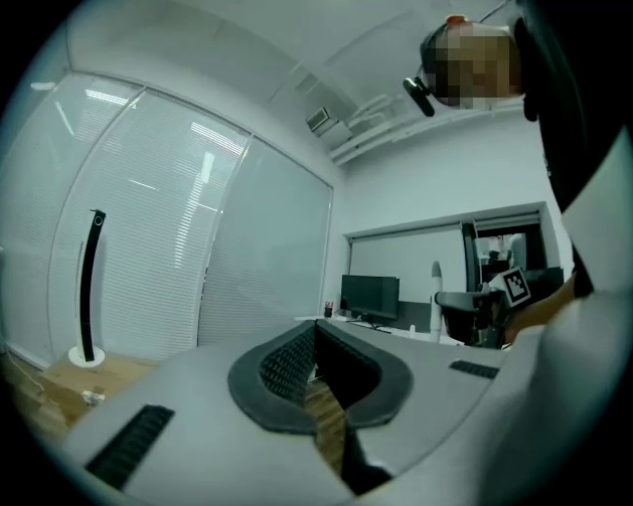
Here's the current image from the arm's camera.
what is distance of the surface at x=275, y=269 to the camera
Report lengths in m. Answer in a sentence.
Measured from the camera, the surface at x=275, y=269 is 1.26 metres away.

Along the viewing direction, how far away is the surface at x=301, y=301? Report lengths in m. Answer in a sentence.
The surface at x=301, y=301 sits 1.43 metres from the camera.

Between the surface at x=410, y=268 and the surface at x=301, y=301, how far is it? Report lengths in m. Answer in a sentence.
Between the surface at x=301, y=301 and the surface at x=410, y=268, the distance is 1.12 metres.

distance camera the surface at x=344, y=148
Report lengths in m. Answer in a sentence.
The camera sees the surface at x=344, y=148 at a depth of 1.62 metres.

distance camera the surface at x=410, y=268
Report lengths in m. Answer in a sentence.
The surface at x=410, y=268 lies at roughly 1.37 metres from the camera.

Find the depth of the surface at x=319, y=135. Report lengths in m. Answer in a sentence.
The camera is separated from the surface at x=319, y=135 by 1.69 metres.

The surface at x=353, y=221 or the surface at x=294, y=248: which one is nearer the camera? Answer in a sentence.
Between the surface at x=353, y=221 and the surface at x=294, y=248, the one that comes first in depth is the surface at x=294, y=248.

